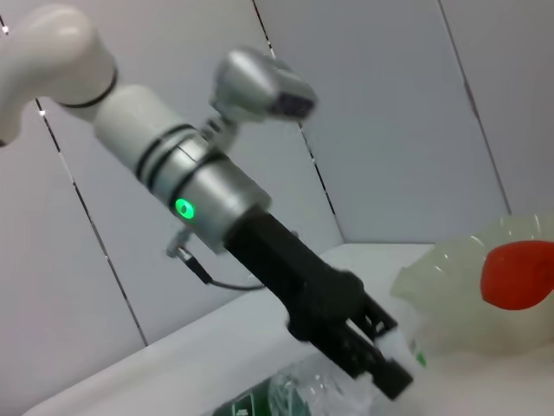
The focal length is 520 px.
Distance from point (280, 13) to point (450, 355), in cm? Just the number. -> 63
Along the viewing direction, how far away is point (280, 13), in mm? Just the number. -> 870
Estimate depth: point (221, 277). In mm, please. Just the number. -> 903
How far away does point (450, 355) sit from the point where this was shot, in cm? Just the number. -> 45
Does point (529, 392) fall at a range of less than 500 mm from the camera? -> Yes
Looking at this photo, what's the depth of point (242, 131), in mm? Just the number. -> 917
